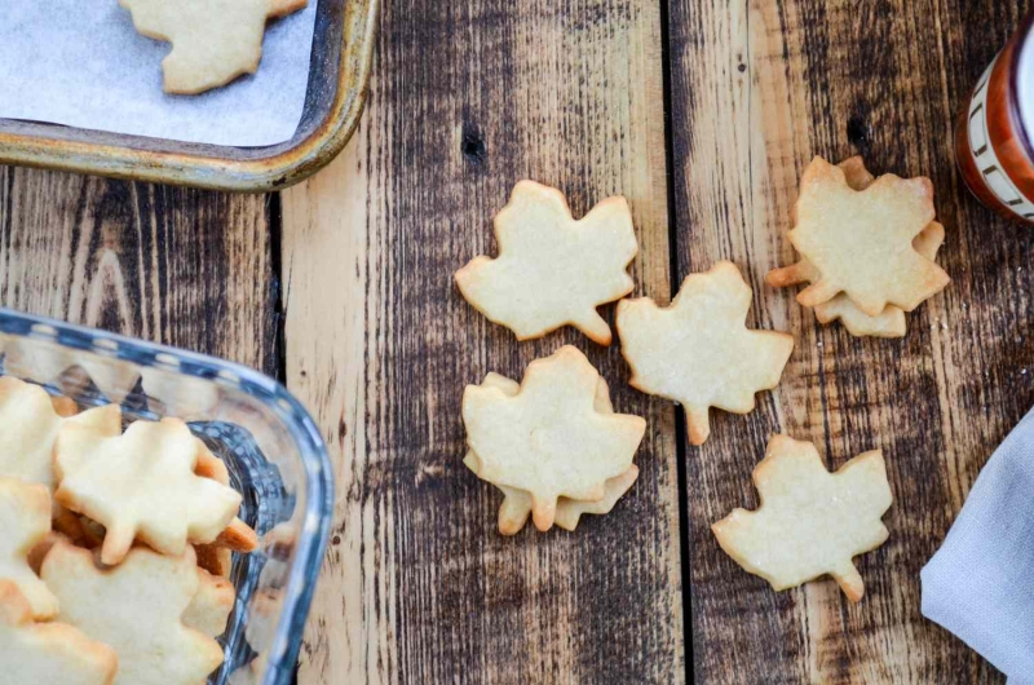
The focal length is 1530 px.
1. How wide does the cookie on wooden table at <549, 434> measure in inches?
2.5
2. Can I get the width of the maple leaf shaped cookie at <142, 487> in inches?
2.4
3. The maple leaf shaped cookie at <142, 487> — depth in inches?
19.1
